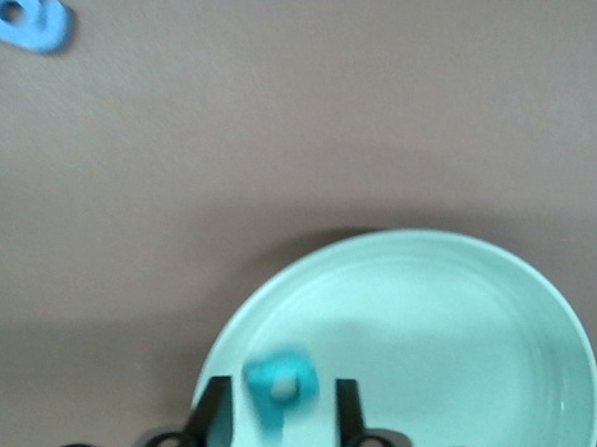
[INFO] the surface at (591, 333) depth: 26 cm
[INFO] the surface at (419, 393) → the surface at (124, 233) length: 17 cm
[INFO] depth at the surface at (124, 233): 23 cm
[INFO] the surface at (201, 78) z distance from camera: 23 cm
